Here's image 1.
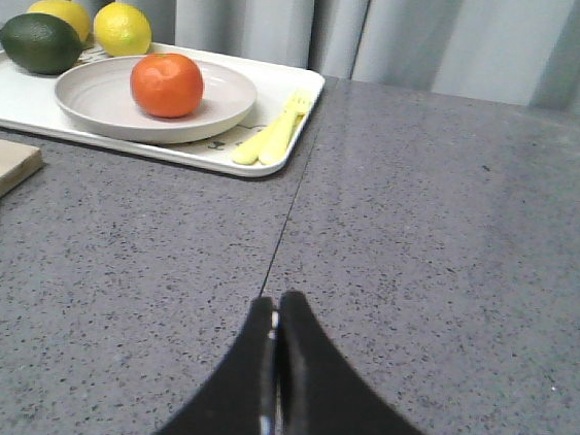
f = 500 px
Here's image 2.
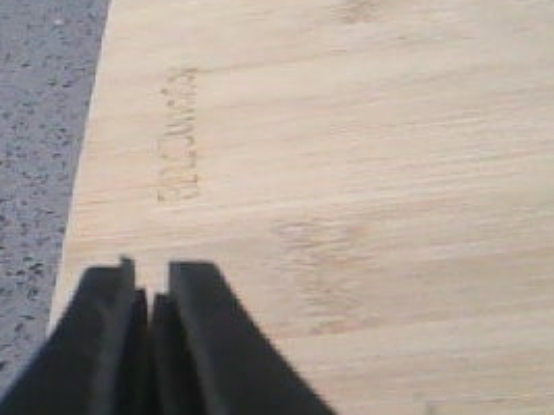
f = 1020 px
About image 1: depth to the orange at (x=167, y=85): 46.9 centimetres
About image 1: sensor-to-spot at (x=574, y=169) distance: 48.8 centimetres
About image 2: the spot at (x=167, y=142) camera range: 25.7 centimetres
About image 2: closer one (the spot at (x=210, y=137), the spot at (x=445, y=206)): the spot at (x=445, y=206)
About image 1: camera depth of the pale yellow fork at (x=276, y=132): 47.8 centimetres
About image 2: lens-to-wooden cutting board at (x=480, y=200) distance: 22.4 centimetres
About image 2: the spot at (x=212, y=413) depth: 8.2 centimetres
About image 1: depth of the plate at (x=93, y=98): 52.5 centimetres
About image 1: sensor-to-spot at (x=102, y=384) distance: 25.3 centimetres
